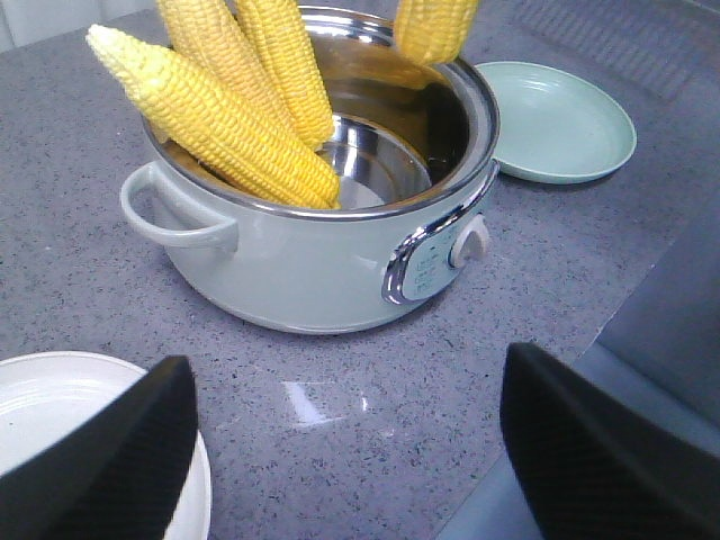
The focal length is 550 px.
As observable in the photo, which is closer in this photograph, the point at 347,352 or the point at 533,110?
the point at 347,352

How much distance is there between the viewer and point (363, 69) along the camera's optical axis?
18.03 inches

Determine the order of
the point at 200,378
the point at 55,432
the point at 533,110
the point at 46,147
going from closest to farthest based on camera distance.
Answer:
the point at 55,432, the point at 200,378, the point at 46,147, the point at 533,110

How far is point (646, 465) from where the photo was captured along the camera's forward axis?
72mm

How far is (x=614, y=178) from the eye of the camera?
22.17 inches

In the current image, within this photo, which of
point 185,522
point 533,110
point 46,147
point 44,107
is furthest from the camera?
point 533,110

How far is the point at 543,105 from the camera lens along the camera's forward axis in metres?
0.621

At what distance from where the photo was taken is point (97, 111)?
22.08 inches

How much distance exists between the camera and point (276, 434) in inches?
14.16

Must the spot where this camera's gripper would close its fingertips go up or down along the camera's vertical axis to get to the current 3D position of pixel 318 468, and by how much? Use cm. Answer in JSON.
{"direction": "down", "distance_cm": 10.7}

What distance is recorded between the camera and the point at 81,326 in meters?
0.398

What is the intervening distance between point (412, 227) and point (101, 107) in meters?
0.398

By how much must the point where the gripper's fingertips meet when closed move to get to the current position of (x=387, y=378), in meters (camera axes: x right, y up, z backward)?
(0.029, -0.062, -0.272)

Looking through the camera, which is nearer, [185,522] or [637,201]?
[185,522]

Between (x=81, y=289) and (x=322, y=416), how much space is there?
0.205 metres

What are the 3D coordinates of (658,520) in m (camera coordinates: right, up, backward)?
(0.036, -0.031, -0.064)

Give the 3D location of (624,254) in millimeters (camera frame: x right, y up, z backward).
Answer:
(247, -6, -494)

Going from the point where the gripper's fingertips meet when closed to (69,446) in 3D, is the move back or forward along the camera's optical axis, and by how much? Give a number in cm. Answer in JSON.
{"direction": "back", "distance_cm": 3.8}

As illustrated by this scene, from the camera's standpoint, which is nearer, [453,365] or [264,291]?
[264,291]

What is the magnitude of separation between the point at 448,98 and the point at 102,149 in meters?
0.324

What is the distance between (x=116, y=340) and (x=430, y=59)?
0.924ft

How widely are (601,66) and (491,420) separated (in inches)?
20.84

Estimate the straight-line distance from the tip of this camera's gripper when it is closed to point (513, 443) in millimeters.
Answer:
36

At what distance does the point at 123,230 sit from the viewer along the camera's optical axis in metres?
0.462

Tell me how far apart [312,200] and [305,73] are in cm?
10.4

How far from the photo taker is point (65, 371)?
1.157 ft

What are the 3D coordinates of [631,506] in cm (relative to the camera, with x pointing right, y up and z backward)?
(3.6, -3.3, -7.0)
